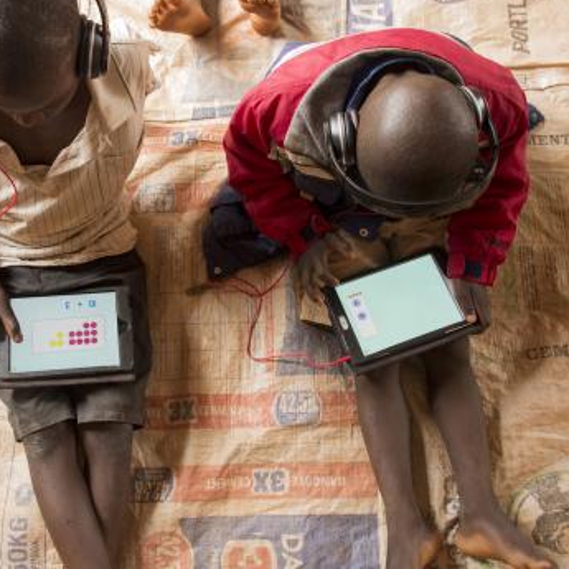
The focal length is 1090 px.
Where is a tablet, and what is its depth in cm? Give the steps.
Pixel: (396, 312)
Edges: (332, 324), (457, 300)
Apparent size = sqrt((457 - 332)^2 + (324 - 300)^2) = 127 px
Actual size: about 16.4 cm
Depth = focal length * actual size / apparent size = 1090 * 16.4 / 127 = 140.8 cm
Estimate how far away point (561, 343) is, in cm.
151.5
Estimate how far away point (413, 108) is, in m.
1.16
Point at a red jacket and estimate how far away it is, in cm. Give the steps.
Pixel: (307, 220)
Edges: (228, 131), (525, 167)
Apparent size = sqrt((525 - 228)^2 + (167 - 131)^2) = 299 px
Actual size: about 37.8 cm
Depth = focal length * actual size / apparent size = 1090 * 37.8 / 299 = 137.8 cm
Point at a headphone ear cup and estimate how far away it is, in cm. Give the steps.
Pixel: (91, 50)
Edges: (89, 20), (91, 78)
Apparent size = sqrt((91 - 89)^2 + (78 - 20)^2) = 58 px
Actual size: about 6.0 cm
Depth = focal length * actual size / apparent size = 1090 * 6.0 / 58 = 112.8 cm
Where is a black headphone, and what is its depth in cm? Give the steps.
Pixel: (350, 162)
Edges: (325, 131), (495, 169)
Apparent size = sqrt((495 - 325)^2 + (169 - 131)^2) = 174 px
Actual size: about 19.5 cm
Depth = focal length * actual size / apparent size = 1090 * 19.5 / 174 = 122.2 cm
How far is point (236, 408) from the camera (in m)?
1.51
